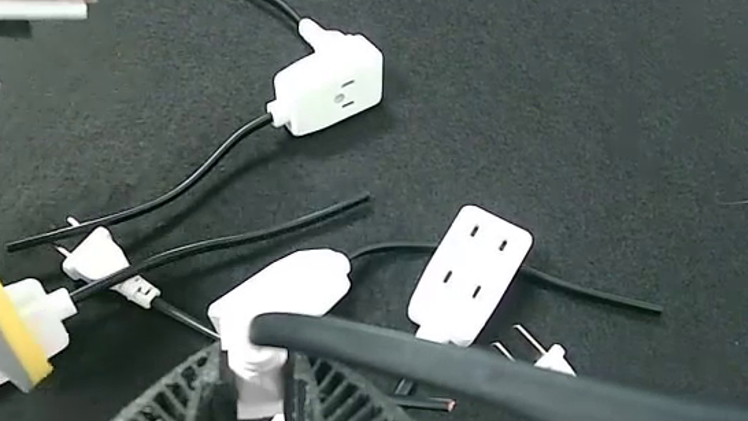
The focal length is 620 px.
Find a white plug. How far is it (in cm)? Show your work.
Position in the image: (334, 82)
Edges: (280, 71), (380, 101)
Size in the image = √((380 − 280)² + (101 − 71)²) = 104 px
Real size ≈ 5.1 cm
Distance from the camera = focal length × real size ÷ size in the image = 620 × 5.1 ÷ 104 = 30.4 cm
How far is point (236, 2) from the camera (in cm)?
34.6
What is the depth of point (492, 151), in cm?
28.5
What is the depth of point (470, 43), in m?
0.320
